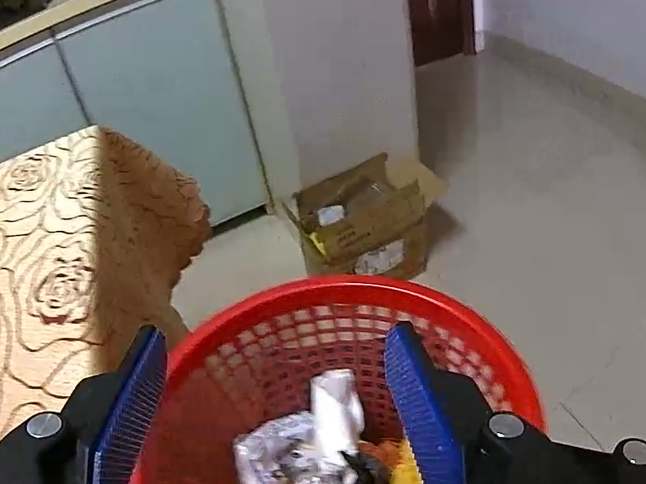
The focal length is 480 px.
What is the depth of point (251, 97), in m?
1.113
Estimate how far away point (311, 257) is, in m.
1.050
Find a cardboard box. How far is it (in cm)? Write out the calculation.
Location: (385, 197)
Endpoints: (296, 212), (425, 217)
Span in pixels = √((425 − 296)² + (217 − 212)²) = 129 px
Physical span ≈ 28.8 cm
Distance = focal length × physical span / span in pixels = 480 × 28.8 / 129 = 107.2 cm
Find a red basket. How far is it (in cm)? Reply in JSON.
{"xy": [239, 371], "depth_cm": 28.4}
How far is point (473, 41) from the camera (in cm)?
206.0
